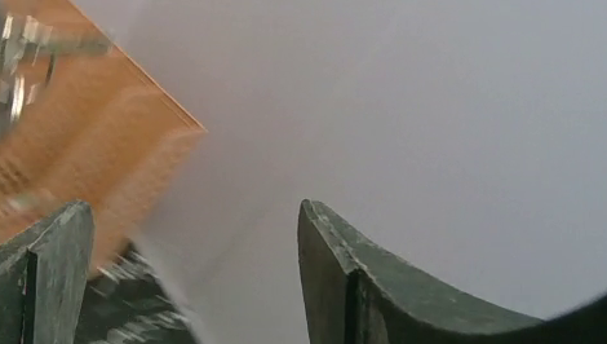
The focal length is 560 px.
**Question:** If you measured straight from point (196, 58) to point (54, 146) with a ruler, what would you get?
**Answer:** 26 centimeters

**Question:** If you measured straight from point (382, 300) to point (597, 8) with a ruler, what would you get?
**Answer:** 62 centimeters

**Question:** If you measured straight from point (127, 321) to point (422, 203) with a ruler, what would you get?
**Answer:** 42 centimeters

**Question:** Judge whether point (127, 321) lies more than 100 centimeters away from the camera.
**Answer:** No

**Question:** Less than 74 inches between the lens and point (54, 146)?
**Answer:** Yes

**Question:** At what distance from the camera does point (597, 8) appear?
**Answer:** 60 centimeters

